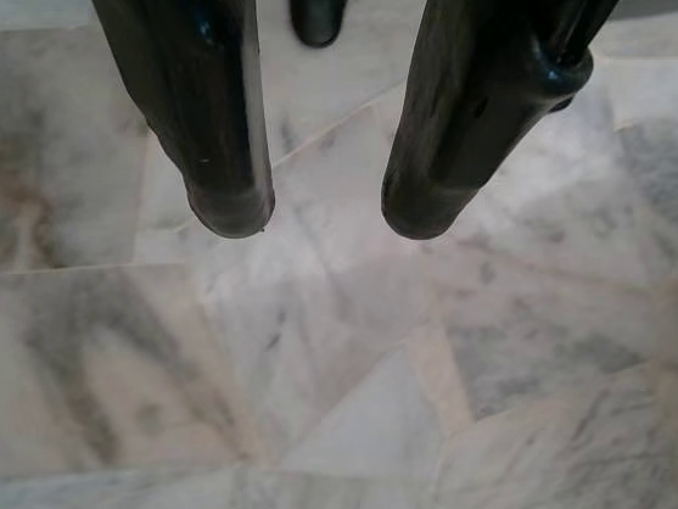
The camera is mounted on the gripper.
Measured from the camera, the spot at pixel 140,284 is 26 in away.
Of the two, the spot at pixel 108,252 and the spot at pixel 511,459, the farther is the spot at pixel 511,459.
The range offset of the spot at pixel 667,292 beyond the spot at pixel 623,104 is 4 in.
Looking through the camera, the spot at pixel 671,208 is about 29 in away.
